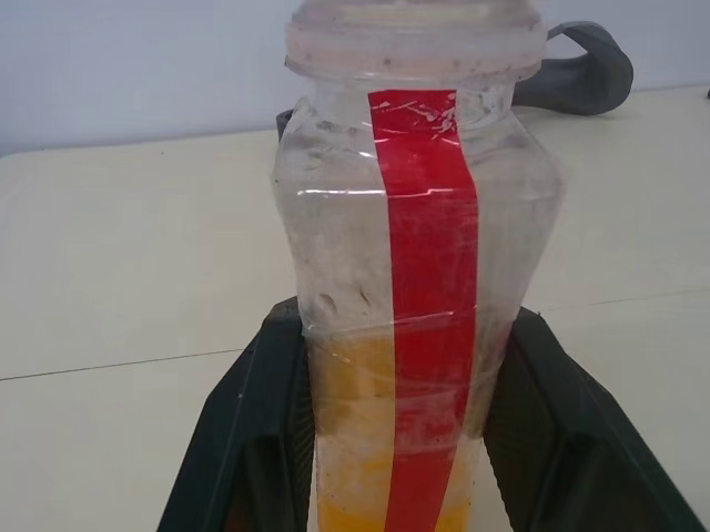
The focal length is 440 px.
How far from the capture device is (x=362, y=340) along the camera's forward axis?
0.07m

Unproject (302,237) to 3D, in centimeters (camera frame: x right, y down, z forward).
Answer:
(-0.8, -0.5, 6.4)

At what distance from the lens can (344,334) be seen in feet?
0.22

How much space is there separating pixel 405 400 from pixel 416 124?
4.2cm

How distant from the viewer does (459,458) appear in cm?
7.6

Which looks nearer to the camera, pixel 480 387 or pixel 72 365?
pixel 480 387

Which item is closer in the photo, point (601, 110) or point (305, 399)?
point (305, 399)

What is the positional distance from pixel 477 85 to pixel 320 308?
0.04m

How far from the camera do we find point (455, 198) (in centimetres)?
5.8

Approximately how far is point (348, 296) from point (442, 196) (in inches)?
0.76

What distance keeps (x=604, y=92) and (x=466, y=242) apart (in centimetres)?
47.2

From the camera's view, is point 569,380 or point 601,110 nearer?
point 569,380

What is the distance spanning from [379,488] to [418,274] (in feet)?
0.14

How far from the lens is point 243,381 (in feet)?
0.21

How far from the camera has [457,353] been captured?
66mm

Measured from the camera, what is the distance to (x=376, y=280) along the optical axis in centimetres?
6.2

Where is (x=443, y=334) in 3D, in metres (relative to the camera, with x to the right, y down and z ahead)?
(0.013, 0.009, 0.065)

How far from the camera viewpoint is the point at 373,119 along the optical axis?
0.210ft

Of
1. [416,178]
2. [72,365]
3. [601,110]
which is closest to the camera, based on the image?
[416,178]

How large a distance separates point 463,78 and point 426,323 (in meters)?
0.04

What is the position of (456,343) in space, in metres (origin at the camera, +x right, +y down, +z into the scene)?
(0.015, 0.011, 0.065)

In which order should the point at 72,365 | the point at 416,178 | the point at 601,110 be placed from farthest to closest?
1. the point at 601,110
2. the point at 72,365
3. the point at 416,178

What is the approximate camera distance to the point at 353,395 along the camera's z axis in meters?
0.07
